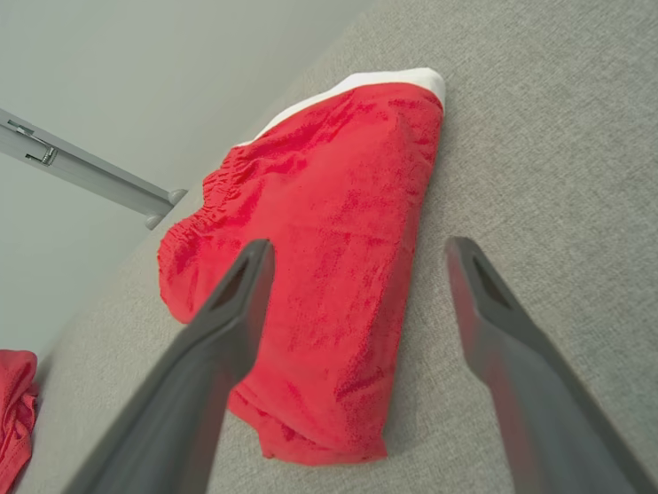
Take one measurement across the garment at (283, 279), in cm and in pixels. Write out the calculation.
Actual size ≈ 15.8 cm
Opposite edges: (258, 434), (314, 97)
Size in pixels = √((314 - 258)² + (434 - 97)²) = 342 px
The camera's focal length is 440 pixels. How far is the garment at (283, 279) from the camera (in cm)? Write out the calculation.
Distance = focal length × actual size / size in pixels = 440 × 15.8 / 342 = 20.3 cm
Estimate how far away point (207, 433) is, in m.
0.07
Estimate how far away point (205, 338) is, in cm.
7.7
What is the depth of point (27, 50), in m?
0.56
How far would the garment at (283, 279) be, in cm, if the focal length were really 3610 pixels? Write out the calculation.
Distance = focal length × actual size / size in pixels = 3610 × 15.8 / 342 = 166.8 cm
